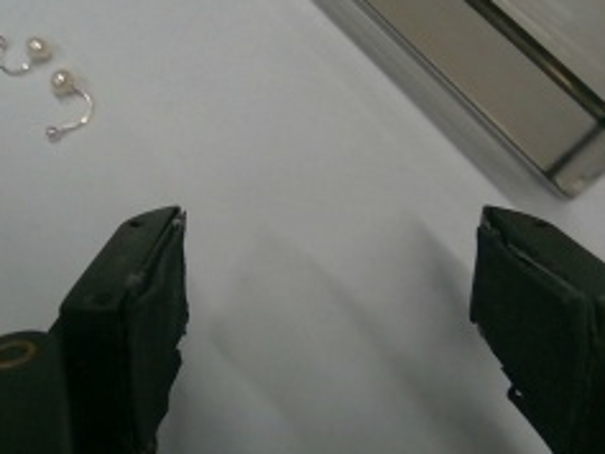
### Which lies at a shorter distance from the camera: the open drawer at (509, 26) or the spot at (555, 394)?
spot at (555, 394)

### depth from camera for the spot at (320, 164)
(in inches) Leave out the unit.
5.0

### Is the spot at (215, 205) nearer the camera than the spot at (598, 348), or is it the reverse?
spot at (598, 348)

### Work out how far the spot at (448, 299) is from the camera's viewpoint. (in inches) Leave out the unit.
4.6

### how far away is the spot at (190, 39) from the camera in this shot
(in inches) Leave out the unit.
5.4

